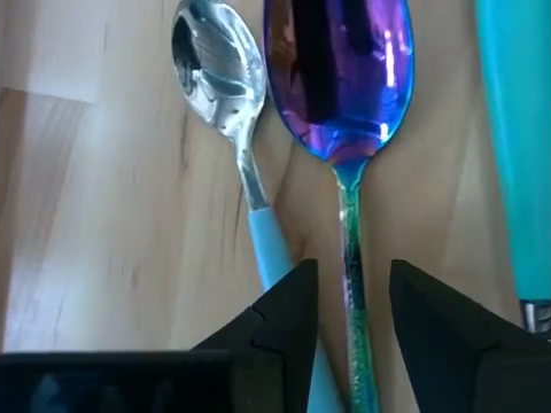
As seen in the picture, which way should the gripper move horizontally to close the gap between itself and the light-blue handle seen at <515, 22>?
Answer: Right.
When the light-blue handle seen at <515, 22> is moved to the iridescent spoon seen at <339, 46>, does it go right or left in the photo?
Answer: Left.
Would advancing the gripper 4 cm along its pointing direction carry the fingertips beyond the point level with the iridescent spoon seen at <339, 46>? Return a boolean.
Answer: True
